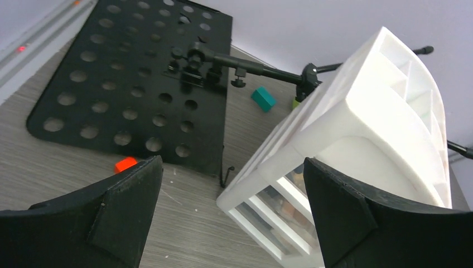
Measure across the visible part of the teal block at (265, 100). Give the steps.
Actual span ≈ 5.0 cm
Opposite edges: (255, 90), (271, 107)
Apparent span = √((271 − 255)² + (107 − 90)²) = 23 px
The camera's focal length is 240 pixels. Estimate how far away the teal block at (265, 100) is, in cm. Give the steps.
Distance from the camera = focal length × actual span ÷ apparent span = 240 × 5.0 ÷ 23 = 52.2 cm
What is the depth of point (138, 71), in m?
0.40
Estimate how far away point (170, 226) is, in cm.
32.9
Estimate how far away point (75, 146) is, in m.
0.31
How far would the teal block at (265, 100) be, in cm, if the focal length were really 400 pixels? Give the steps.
Distance from the camera = focal length × actual span ÷ apparent span = 400 × 5.0 ÷ 23 = 87.0 cm
